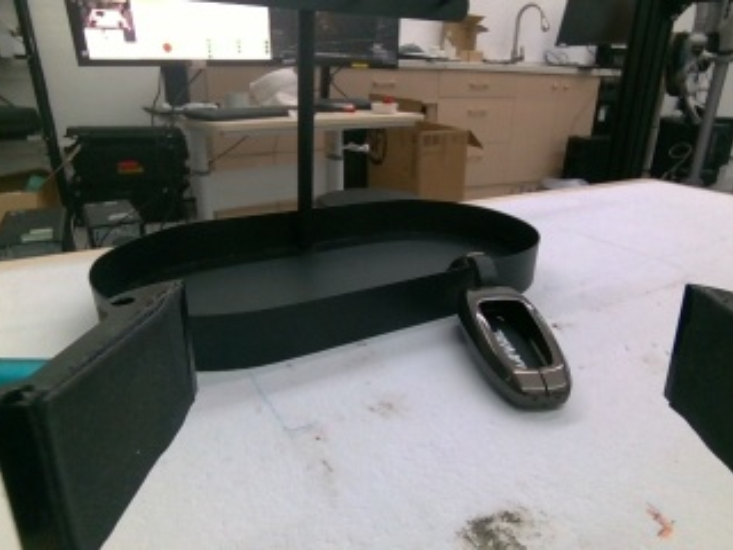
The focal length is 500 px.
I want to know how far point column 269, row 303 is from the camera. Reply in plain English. 11.9 inches or so.
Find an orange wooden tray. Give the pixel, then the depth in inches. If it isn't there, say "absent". absent
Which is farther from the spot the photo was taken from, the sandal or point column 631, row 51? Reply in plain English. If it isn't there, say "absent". absent
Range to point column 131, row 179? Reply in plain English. The depth is 98.1 inches.
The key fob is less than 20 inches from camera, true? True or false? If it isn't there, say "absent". true
